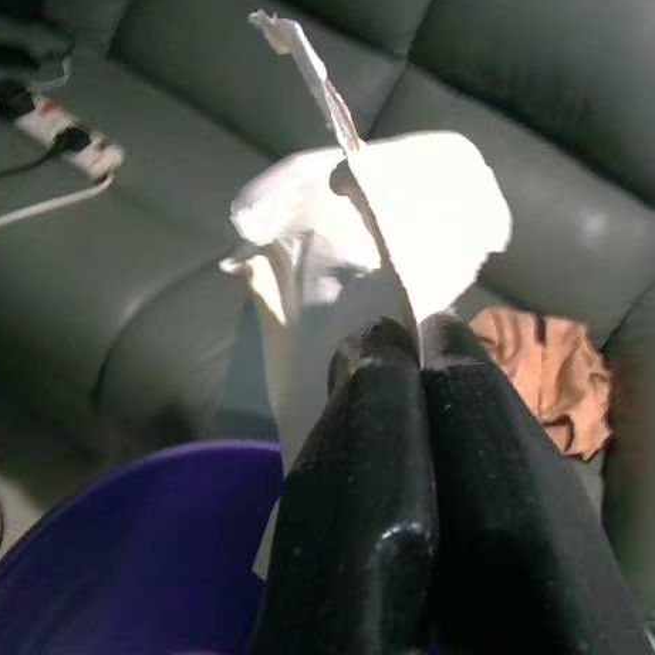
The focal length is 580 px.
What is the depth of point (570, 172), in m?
0.87
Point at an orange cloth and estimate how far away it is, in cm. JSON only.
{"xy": [547, 371], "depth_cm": 73.9}
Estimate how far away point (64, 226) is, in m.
0.66
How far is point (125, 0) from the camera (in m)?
1.01
